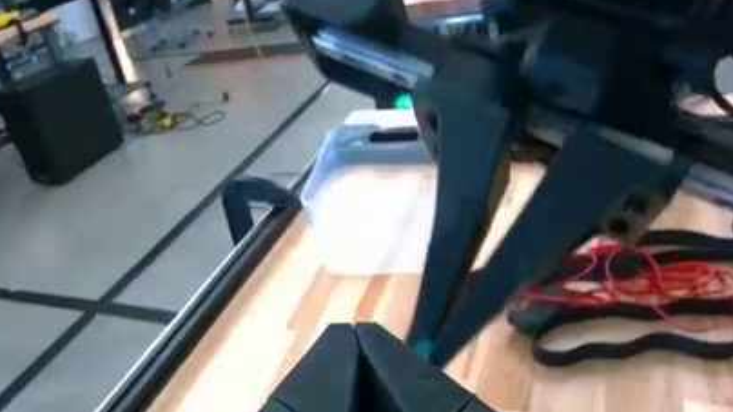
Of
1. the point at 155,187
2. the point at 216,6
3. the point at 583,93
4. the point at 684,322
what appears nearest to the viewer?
the point at 583,93

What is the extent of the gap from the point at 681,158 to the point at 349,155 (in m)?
0.593

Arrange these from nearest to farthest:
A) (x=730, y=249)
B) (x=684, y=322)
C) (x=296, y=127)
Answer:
(x=684, y=322), (x=730, y=249), (x=296, y=127)

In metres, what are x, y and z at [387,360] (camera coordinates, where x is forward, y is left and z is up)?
(0.086, -0.003, -0.023)

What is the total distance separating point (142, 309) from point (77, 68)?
190.9 cm

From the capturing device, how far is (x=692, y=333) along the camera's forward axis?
0.428 meters

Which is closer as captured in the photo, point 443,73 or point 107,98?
point 443,73

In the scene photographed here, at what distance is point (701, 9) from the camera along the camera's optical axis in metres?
0.147

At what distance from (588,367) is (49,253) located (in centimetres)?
264.0

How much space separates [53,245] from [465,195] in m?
2.823

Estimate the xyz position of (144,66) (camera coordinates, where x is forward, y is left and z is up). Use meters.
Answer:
(5.140, 1.984, 1.241)

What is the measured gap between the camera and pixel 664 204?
5.94 inches

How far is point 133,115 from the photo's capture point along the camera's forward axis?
3921mm

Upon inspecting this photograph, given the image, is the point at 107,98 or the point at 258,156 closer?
the point at 258,156

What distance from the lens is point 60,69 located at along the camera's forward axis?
319.8 centimetres

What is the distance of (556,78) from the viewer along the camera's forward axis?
0.540ft

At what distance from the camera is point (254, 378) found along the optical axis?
0.447 m

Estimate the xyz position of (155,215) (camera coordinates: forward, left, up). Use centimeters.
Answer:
(269.1, 100.1, -4.2)

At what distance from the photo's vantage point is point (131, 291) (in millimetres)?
2149

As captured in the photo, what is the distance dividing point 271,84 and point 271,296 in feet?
12.645

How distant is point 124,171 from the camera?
3244 mm

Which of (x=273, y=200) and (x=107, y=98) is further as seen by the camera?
(x=107, y=98)

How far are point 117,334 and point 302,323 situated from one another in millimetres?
1664
